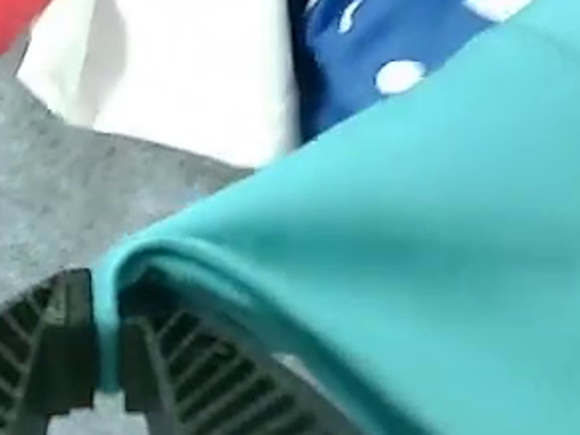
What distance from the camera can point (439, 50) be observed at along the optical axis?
218 mm

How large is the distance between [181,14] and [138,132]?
0.043 metres

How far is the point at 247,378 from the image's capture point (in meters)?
0.108

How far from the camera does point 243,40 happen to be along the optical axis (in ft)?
0.754

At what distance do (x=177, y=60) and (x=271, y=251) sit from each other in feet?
0.395

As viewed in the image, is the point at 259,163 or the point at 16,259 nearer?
the point at 259,163

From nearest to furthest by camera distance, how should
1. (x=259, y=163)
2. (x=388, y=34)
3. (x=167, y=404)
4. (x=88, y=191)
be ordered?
(x=167, y=404)
(x=388, y=34)
(x=259, y=163)
(x=88, y=191)

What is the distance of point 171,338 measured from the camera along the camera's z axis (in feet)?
0.386

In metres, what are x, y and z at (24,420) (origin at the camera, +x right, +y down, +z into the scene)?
(-0.031, 0.024, 0.103)

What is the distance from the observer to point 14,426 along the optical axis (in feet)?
0.323

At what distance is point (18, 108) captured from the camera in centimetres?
29.2

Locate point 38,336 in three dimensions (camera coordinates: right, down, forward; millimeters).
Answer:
(-32, 15, 113)

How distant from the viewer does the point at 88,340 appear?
12.1 cm

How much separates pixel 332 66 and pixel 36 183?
0.116 metres

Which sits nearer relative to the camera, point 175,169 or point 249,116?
point 249,116

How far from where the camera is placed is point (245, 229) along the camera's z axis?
5.37 inches

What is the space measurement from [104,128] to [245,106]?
0.180 feet

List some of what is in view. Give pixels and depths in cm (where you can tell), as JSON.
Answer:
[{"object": "white shirt", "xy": [179, 22], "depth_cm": 23.9}, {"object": "teal shirt", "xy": [559, 259]}]
